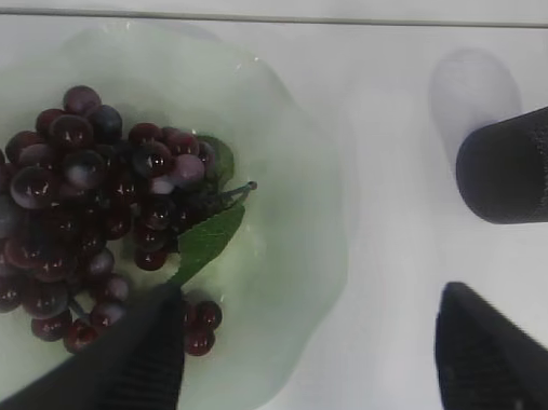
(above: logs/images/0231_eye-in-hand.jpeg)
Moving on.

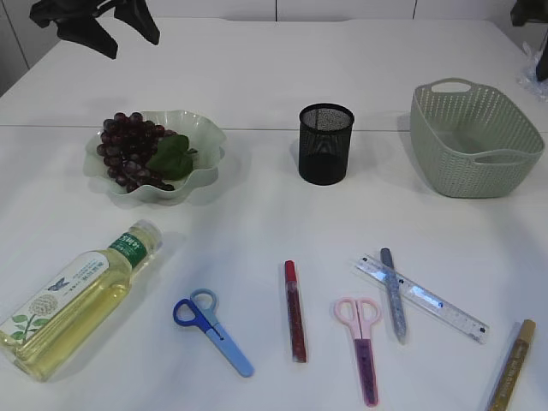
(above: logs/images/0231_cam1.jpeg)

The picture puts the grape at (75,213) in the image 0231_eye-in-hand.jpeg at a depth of 25.7 centimetres.
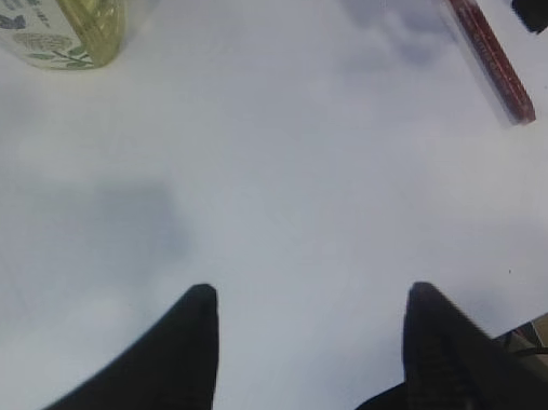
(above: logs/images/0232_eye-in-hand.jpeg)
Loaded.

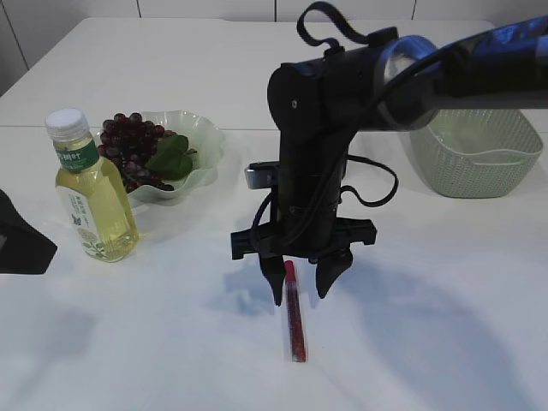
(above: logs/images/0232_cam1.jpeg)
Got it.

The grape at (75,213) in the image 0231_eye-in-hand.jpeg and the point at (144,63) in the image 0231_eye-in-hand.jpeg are 10.0 centimetres apart.
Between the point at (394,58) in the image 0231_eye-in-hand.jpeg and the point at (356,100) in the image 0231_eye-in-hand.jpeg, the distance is 4.7 centimetres.
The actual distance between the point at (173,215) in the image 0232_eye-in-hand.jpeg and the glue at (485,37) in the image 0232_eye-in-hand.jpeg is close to 23.7 centimetres.
